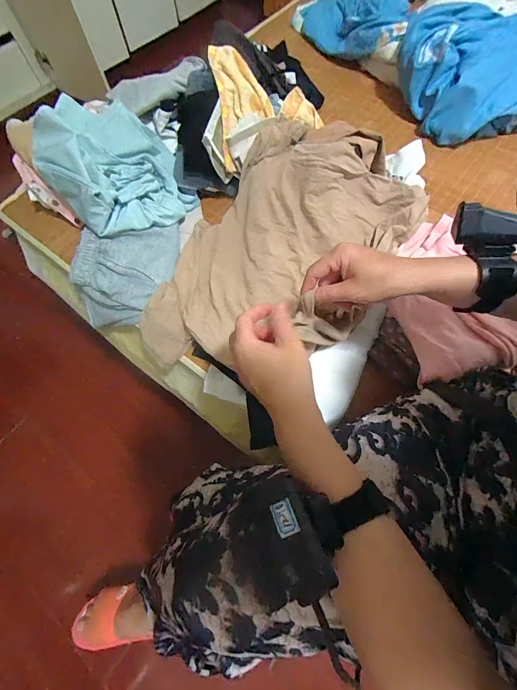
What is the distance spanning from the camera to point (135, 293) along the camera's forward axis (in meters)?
0.552

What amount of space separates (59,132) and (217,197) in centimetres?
31.2

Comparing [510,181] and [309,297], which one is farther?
[510,181]

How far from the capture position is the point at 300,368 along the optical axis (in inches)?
11.09

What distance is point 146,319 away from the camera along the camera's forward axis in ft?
1.738

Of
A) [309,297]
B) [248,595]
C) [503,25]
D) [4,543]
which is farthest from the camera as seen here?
[4,543]

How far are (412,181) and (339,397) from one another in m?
0.484

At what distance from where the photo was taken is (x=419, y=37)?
2.244 feet

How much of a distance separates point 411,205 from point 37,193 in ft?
2.447

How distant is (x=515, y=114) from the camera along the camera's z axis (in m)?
0.683

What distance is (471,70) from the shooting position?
630mm

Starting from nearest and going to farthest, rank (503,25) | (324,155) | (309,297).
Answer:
1. (309,297)
2. (324,155)
3. (503,25)

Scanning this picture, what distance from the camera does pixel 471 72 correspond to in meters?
0.630

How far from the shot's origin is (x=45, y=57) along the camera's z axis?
53.29 inches

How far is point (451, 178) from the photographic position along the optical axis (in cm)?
68.6

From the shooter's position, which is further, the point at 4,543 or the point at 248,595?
the point at 4,543

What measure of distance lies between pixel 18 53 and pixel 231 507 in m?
2.043

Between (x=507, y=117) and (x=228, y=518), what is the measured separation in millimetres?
984

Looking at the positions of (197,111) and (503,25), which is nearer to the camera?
(197,111)

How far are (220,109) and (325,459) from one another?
2.036 feet

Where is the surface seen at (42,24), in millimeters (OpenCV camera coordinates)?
(-910, -1346, 1260)

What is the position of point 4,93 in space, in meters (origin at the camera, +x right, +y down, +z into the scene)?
(-1.179, -1.163, 1.387)

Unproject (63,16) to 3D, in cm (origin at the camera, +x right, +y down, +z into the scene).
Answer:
(-81.3, -136.6, 124.7)
